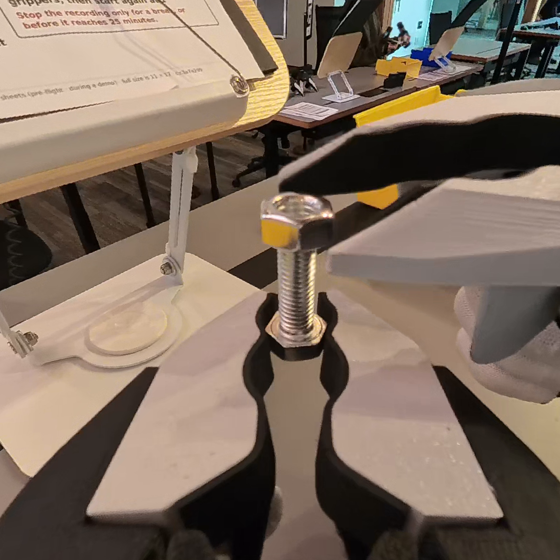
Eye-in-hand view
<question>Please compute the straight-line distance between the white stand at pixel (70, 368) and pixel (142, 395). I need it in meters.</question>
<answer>around 0.258m</answer>
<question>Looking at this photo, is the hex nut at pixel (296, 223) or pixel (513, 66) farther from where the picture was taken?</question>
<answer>pixel (513, 66)</answer>
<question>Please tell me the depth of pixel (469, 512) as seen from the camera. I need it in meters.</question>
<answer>around 0.057m</answer>
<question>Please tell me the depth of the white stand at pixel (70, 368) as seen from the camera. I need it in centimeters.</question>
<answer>around 30.2cm</answer>
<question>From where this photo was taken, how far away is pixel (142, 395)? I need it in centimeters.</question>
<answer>around 8.4cm</answer>
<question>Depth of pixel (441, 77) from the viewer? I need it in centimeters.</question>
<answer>around 322.3cm</answer>
